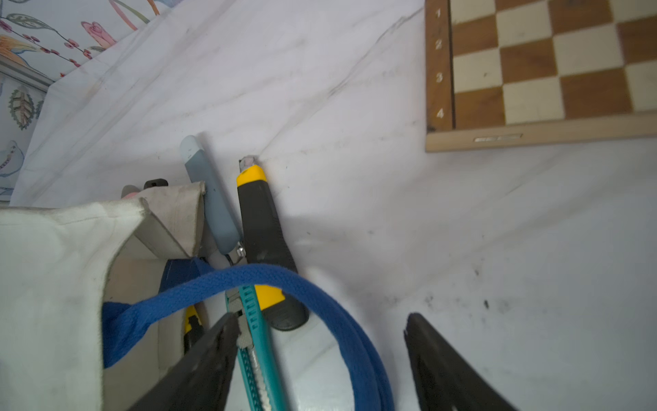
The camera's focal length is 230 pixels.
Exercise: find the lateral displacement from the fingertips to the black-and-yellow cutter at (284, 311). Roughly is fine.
29 mm to the left
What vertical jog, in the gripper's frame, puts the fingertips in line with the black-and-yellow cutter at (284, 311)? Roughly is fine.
64 mm down
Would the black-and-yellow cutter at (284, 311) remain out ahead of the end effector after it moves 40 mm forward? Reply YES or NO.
YES
